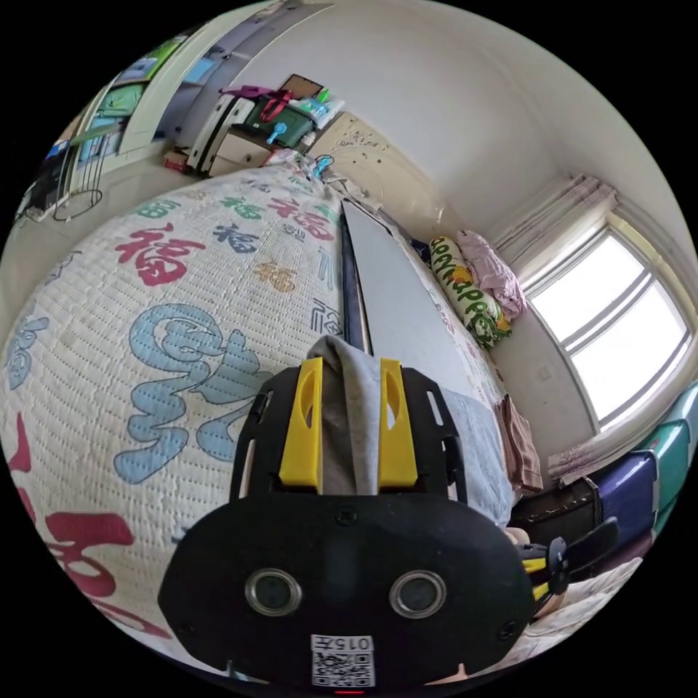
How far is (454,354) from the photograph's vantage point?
27.43 inches

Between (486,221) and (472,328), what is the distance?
172.9cm

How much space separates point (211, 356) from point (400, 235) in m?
2.127

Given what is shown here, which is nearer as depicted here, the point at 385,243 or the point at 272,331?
the point at 272,331

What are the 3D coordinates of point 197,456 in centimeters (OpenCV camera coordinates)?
(-13.9, 9.2, 14.1)

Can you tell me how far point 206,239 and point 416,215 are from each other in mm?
2438

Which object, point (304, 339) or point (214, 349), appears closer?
point (214, 349)

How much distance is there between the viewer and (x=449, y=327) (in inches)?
39.44

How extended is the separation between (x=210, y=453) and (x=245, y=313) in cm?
18.4

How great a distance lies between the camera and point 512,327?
5.407 feet

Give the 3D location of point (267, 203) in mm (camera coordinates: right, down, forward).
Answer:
(-248, -454, 482)

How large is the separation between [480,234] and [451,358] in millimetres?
2490

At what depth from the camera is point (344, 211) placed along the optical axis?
3.099ft

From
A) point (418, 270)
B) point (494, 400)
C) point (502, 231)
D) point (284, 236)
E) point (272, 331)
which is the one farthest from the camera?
point (502, 231)

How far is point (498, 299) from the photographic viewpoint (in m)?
1.430

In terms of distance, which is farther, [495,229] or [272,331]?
[495,229]

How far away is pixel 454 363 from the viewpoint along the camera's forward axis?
645 mm

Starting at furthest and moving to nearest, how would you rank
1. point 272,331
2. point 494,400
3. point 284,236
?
point 494,400, point 284,236, point 272,331

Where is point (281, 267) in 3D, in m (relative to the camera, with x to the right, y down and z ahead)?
(-0.132, -0.167, 0.356)

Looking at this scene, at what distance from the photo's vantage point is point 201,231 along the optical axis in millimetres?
269

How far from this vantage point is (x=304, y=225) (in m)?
0.541

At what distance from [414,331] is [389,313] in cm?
9.3

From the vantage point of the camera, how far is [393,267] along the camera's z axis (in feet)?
2.652
